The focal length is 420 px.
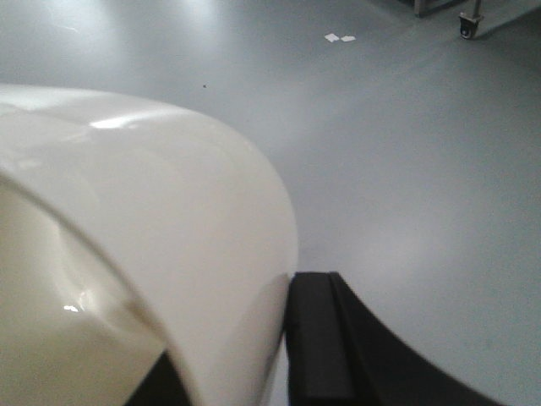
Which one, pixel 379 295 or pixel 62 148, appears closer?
pixel 62 148

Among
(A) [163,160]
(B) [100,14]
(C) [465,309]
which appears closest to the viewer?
(A) [163,160]

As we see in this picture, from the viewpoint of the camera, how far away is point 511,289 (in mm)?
1065

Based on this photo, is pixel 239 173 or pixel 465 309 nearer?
pixel 239 173

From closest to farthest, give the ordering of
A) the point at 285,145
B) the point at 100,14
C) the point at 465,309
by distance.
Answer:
the point at 465,309
the point at 285,145
the point at 100,14

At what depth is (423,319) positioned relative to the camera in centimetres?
105.3

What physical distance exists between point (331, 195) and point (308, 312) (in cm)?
127.6

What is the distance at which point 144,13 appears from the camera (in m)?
2.411

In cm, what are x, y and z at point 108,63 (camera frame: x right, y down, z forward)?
(-79.1, -62.7, 210.6)

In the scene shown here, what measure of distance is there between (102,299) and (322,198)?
1192 millimetres

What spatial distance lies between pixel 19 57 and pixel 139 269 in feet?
8.624

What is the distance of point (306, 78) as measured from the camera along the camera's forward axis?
178.1 cm

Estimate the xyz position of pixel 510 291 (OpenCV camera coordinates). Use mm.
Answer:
(611, 257, 1062)

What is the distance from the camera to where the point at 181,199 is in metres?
0.141

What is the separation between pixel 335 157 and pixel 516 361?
78.4cm

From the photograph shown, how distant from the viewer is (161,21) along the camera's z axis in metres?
2.319

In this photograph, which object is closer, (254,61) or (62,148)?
(62,148)

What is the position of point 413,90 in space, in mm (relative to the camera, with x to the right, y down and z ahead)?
(564, -384, 1624)

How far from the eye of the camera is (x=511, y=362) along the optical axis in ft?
3.138

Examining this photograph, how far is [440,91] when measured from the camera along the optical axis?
1591 millimetres

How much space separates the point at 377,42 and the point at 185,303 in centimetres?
195.3

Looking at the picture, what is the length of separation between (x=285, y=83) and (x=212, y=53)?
468 mm

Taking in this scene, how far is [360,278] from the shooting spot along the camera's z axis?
1.152 m
